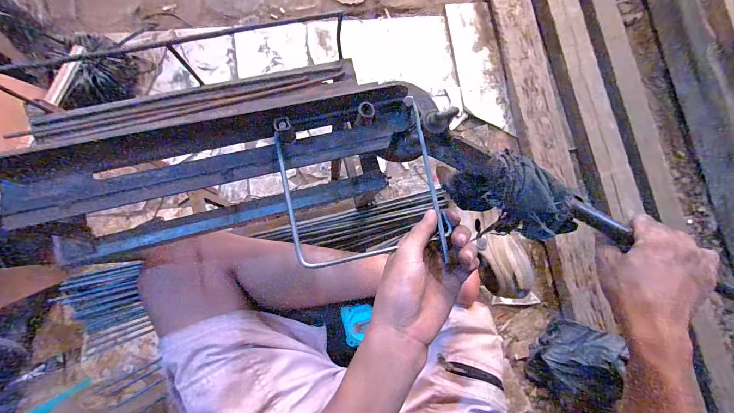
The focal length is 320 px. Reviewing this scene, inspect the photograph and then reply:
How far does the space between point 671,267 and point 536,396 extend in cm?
109.4

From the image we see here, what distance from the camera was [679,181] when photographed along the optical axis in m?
1.30

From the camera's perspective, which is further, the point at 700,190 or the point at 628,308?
the point at 700,190

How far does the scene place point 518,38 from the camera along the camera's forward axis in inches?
45.77

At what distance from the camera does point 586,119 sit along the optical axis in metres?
1.16

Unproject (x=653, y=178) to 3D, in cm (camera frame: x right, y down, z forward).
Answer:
(101.3, -9.7, 113.0)

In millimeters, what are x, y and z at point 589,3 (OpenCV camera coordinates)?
(828, -754, 1189)

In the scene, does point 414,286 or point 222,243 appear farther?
point 222,243

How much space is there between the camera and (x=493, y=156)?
1.109 ft

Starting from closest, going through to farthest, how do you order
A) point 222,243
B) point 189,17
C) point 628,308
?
point 628,308 < point 222,243 < point 189,17

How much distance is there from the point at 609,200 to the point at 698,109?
0.55m

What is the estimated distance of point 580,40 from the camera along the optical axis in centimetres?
112.1

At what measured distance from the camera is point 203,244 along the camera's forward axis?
0.44 meters

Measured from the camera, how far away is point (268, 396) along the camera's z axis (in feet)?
1.37

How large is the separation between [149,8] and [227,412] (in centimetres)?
128.9

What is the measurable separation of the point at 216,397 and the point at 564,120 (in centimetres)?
133.2

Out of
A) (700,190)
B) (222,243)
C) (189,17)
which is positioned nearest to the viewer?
(222,243)

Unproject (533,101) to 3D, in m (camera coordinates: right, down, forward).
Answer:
(0.597, -0.378, 1.149)

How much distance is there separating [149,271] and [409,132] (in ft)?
1.24

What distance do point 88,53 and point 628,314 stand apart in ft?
4.29

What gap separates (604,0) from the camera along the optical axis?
1.19 m

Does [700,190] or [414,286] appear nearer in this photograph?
[414,286]

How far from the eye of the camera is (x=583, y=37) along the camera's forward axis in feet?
3.69
